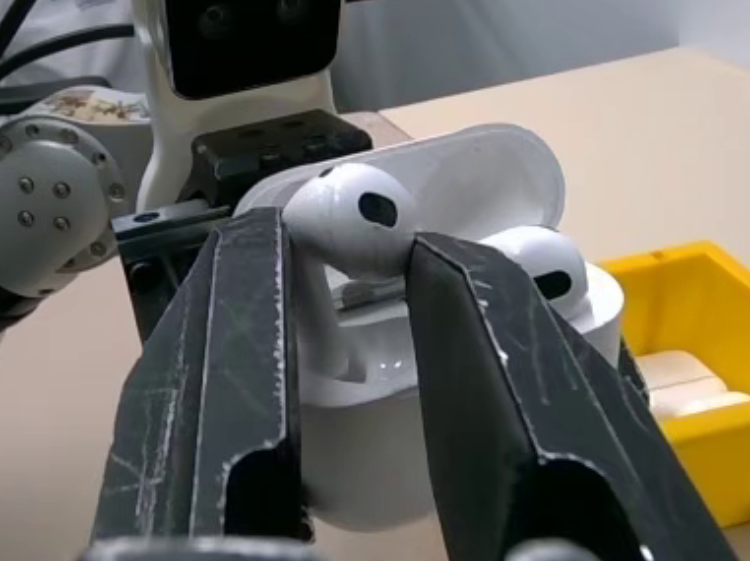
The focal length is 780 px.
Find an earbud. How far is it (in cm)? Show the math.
Pixel: (544, 250)
Endpoints: (513, 228), (585, 295)
Size in pixels = sqrt((585 - 513)**2 + (295 - 228)**2) = 98 px
Actual size ~ 1.6 cm
Distance = focal length * actual size / size in pixels = 780 * 1.6 / 98 = 12.7 cm
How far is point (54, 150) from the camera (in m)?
0.26
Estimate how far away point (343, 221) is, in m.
0.10
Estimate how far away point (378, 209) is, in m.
0.10
